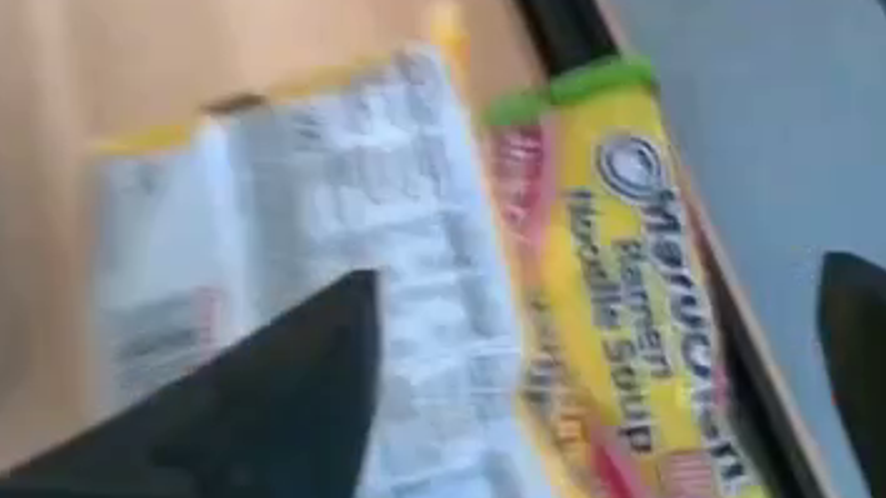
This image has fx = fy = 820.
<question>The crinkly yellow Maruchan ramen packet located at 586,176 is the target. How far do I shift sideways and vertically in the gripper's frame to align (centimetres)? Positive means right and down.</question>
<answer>1.0, 2.1</answer>
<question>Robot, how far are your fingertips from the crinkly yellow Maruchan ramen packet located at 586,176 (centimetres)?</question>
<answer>11.1</answer>
